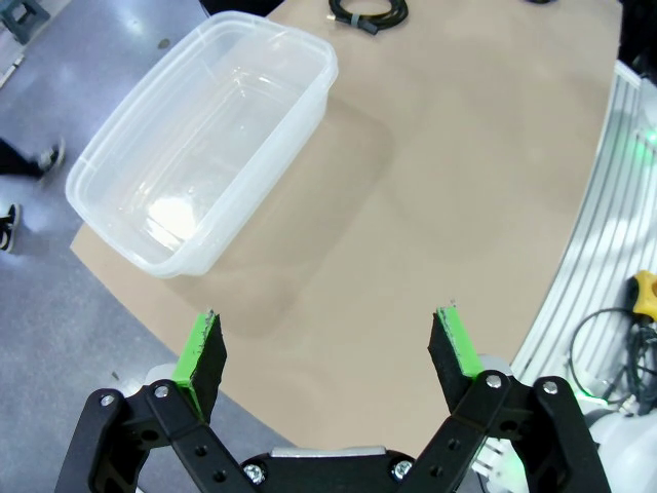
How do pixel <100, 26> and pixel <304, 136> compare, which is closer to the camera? pixel <304, 136>
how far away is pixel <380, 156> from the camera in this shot roughly 19.0 inches
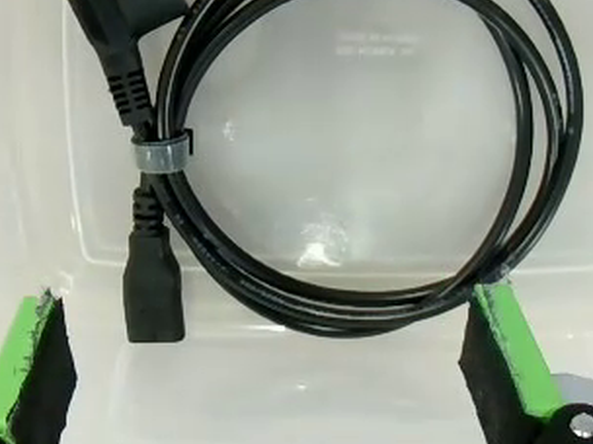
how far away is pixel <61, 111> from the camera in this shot roughly 10.2 inches
